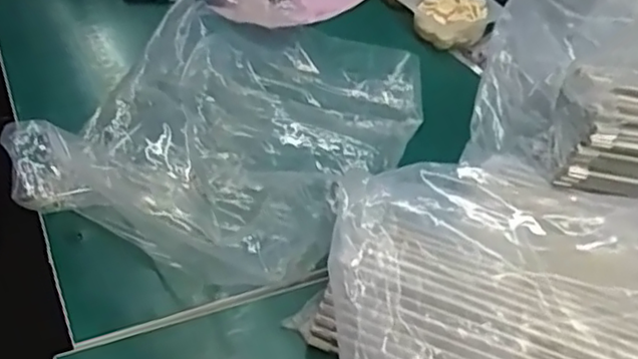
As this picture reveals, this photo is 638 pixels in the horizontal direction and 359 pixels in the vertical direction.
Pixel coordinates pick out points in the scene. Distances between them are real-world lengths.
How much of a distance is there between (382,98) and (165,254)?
259mm

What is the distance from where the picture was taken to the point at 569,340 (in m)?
0.393

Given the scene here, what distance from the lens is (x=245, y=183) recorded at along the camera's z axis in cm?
55.2

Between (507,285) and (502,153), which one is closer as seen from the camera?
(507,285)

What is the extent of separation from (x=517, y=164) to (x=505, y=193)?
0.089 metres

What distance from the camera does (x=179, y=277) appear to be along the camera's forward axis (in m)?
0.484

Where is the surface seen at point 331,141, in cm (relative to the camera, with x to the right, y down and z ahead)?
(1.0, -3.3, 58.7)

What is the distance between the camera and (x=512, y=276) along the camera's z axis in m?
0.399

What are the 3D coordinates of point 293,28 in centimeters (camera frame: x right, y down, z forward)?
(-2.8, -16.0, 71.7)

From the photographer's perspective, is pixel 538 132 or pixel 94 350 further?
pixel 538 132

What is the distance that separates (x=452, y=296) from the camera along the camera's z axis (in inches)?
15.95

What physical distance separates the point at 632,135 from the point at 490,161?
3.70 inches

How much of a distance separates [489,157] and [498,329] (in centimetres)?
14.8

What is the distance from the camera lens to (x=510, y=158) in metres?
0.505

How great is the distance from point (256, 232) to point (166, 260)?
7.3 cm

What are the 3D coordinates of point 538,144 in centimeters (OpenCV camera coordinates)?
(16.4, -2.6, 52.1)

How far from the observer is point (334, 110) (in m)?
0.639

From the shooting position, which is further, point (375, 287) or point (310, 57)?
point (310, 57)

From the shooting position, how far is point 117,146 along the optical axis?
21.82 inches

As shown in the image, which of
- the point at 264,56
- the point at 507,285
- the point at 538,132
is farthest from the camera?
the point at 264,56

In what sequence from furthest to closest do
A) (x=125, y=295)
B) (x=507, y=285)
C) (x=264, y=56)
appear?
(x=264, y=56) > (x=125, y=295) > (x=507, y=285)

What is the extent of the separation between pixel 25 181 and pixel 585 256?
0.384 meters

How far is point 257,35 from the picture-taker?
2.297 ft
